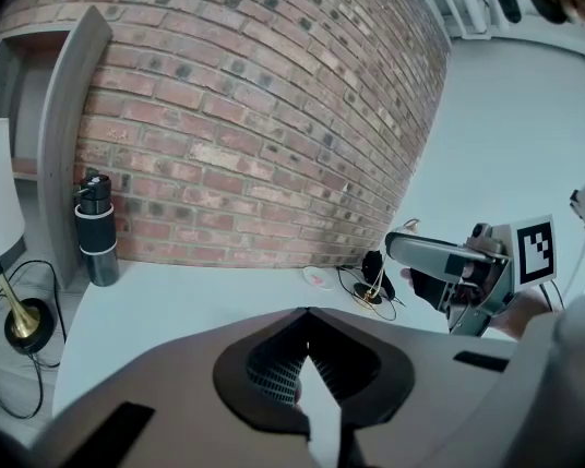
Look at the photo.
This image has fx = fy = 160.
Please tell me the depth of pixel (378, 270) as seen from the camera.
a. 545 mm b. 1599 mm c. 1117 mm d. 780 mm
d
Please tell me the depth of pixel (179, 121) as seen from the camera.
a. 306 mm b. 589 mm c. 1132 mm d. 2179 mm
a
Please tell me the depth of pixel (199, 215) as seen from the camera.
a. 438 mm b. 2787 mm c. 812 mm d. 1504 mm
a
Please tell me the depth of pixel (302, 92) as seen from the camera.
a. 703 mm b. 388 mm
b
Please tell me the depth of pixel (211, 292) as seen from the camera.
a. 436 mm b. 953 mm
a
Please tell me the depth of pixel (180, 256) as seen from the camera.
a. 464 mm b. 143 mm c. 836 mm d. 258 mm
a
